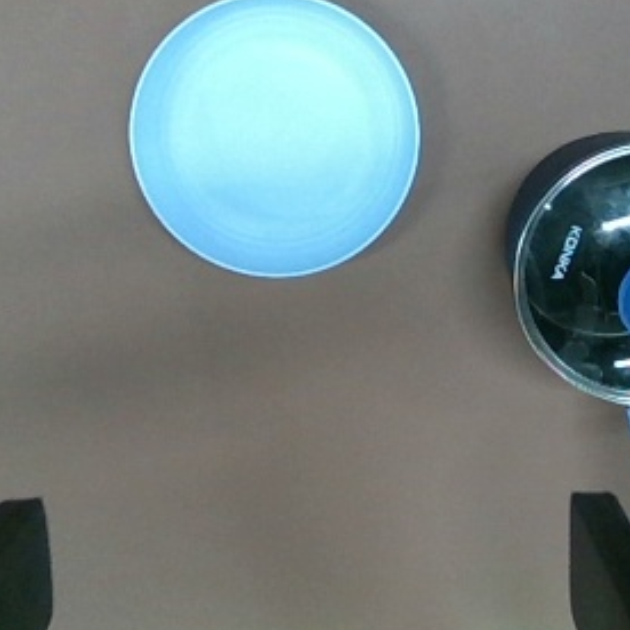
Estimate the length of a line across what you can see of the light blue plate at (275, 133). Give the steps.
True size ≈ 20.0 cm
Edges: (128, 134), (421, 134)
Size in pixels = 421 - 128 = 293 px
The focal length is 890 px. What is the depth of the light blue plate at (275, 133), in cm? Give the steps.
Depth = focal length × true size / size in pixels = 890 × 20.0 / 293 = 60.8 cm
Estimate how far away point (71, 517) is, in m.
0.683
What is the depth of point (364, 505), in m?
0.675
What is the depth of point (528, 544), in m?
0.678
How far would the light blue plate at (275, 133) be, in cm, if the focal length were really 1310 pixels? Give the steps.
Depth = focal length × true size / size in pixels = 1310 × 20.0 / 293 = 89.4 cm
